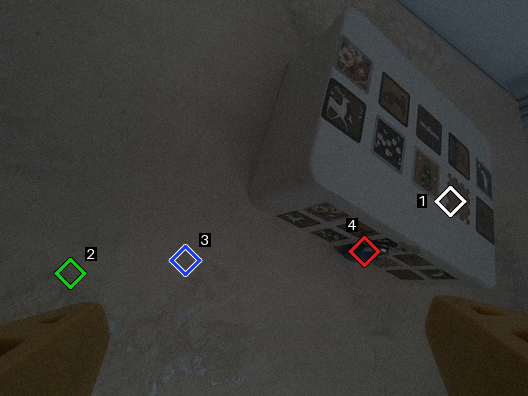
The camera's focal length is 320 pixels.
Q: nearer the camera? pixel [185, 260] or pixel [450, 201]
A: Pixel [185, 260].
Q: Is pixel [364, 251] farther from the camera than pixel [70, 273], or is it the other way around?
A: Pixel [364, 251].
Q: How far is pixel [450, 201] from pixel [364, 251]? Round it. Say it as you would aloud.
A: Nine centimetres.
